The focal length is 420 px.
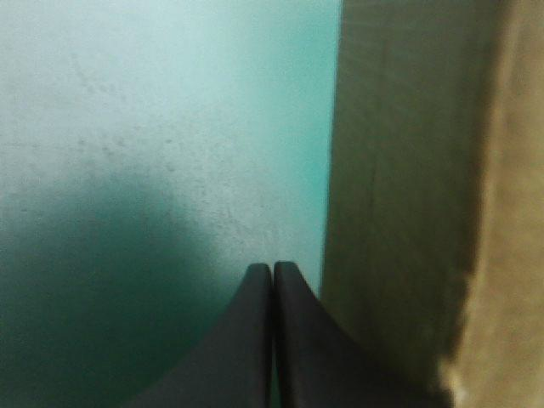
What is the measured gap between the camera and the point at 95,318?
297mm

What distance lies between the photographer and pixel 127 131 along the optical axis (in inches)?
14.13

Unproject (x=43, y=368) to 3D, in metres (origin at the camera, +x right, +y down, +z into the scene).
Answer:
(-0.139, 0.115, 0.263)

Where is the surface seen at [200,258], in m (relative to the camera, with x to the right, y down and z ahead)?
(-0.062, 0.069, 0.383)

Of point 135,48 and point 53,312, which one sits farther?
point 135,48

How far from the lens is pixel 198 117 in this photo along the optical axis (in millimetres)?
430

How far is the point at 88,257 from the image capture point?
30.5cm

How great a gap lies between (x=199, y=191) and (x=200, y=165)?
0.091ft

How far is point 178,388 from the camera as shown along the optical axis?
63mm

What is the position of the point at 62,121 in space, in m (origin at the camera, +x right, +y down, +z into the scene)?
(-0.154, -0.046, 0.316)

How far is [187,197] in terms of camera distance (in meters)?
0.391

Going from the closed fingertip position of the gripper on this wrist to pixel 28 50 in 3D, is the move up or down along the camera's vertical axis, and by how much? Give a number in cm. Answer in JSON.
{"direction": "up", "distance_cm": 12.8}

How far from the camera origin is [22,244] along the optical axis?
27.3 cm

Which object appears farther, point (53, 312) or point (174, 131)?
point (174, 131)

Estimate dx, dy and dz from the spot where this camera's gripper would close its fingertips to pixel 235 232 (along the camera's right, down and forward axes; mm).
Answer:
(-35, 19, 309)

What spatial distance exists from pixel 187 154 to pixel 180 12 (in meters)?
0.162

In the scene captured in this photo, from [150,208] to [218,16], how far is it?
267mm

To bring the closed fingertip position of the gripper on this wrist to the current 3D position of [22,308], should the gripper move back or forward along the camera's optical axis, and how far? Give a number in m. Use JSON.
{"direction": "forward", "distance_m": 0.144}

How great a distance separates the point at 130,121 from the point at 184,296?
0.157m

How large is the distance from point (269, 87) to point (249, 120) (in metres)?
0.075

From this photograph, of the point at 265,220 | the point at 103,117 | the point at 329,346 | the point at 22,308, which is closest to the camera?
the point at 329,346

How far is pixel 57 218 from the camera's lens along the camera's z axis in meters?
0.295

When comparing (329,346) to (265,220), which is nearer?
(329,346)

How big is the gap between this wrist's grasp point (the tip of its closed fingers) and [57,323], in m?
0.218

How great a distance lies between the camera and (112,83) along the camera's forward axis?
36.0cm

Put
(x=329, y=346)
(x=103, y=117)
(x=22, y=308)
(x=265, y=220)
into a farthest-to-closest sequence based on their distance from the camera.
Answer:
(x=265, y=220) → (x=103, y=117) → (x=22, y=308) → (x=329, y=346)

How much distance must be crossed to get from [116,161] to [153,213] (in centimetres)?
5.3
